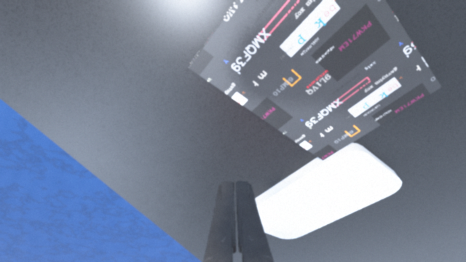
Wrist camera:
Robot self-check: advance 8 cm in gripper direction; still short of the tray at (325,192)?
yes
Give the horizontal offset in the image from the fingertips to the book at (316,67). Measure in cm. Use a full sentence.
The side offset from the fingertips to the book at (316,67) works out to 9.4 cm right.
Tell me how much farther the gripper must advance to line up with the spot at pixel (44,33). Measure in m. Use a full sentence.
Projected onto the approach axis, the distance from the fingertips to the spot at pixel (44,33) comes to 0.167 m.
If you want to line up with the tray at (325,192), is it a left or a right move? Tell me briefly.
Measured against the claw, the tray at (325,192) lies right.
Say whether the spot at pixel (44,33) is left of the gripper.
yes
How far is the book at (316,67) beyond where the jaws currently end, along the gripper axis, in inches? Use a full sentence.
The book at (316,67) lies ahead of the gripper tips, along the gripper axis, by 6.0 in.
